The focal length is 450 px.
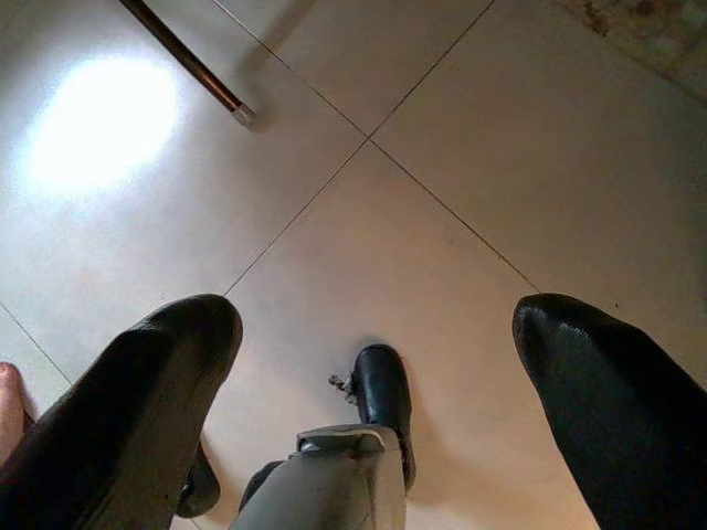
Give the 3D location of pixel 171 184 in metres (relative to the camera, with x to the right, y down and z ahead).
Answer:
(-0.276, -0.121, 0.668)

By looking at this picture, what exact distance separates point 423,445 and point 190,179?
0.511 meters

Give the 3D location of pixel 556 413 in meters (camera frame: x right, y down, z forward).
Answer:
(0.039, 0.028, 0.084)

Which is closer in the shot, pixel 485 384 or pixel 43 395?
pixel 485 384

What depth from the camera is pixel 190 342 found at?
0.078 m

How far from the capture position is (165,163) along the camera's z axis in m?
0.671

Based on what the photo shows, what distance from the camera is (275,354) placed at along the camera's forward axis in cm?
63.4

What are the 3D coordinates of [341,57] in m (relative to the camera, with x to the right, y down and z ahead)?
(-0.017, -0.299, 0.634)

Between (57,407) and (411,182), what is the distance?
0.581 m

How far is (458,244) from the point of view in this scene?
1.967 feet

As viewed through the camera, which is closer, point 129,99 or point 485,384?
point 485,384

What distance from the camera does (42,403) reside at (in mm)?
676

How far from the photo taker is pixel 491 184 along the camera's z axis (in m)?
0.595

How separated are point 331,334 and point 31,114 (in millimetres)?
612

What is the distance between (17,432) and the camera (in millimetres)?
651

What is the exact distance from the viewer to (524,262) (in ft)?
1.910

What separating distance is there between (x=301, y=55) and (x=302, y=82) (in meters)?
0.040

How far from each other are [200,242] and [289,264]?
143mm

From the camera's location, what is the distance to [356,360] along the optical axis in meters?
0.615

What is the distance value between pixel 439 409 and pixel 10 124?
0.814 m
